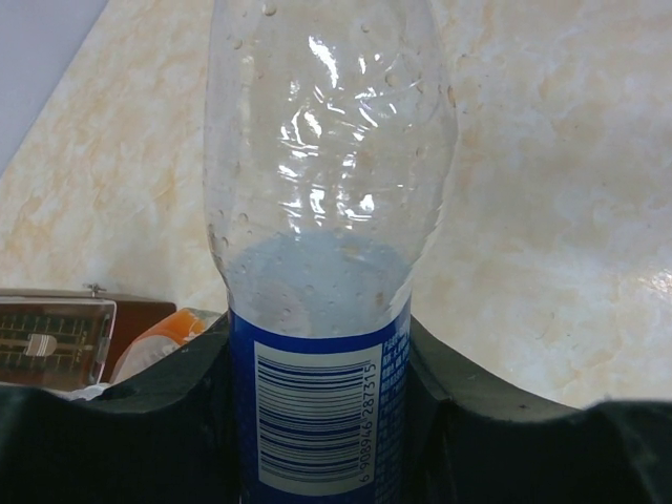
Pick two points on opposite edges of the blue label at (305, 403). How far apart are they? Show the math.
Actual size ≈ 3.5 cm
Edge pixels: (235, 403), (402, 403)
Size in the image = 402 - 235 = 167 px
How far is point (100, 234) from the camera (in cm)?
47.8
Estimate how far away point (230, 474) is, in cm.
10.2
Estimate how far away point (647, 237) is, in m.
0.30
